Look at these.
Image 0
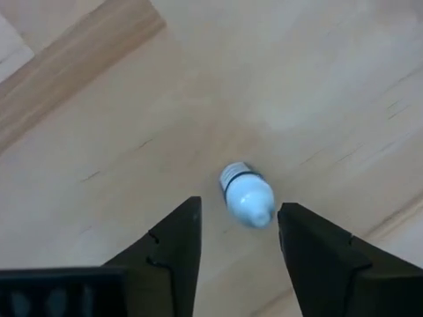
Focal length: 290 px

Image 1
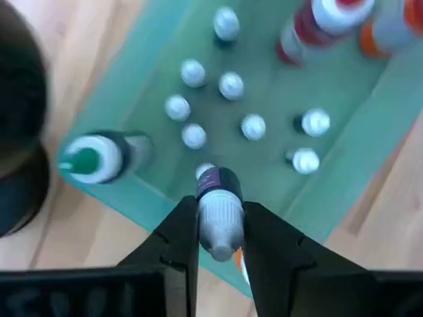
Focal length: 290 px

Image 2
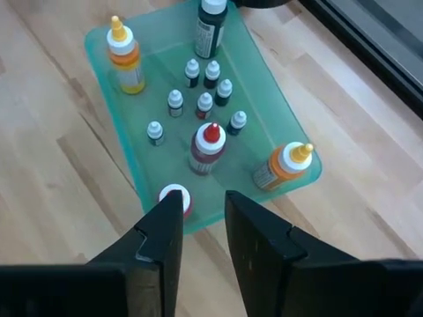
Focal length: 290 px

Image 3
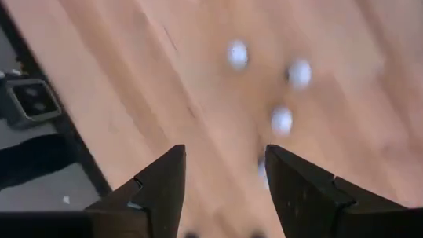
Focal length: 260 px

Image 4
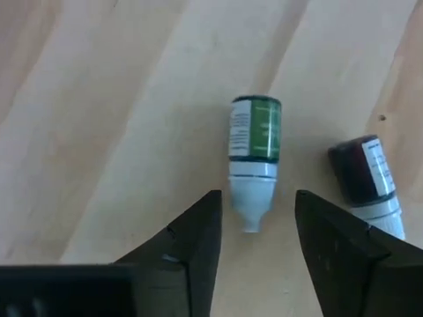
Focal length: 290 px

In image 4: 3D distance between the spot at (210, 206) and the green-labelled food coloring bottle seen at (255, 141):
0.027m
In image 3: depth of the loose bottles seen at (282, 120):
0.216m
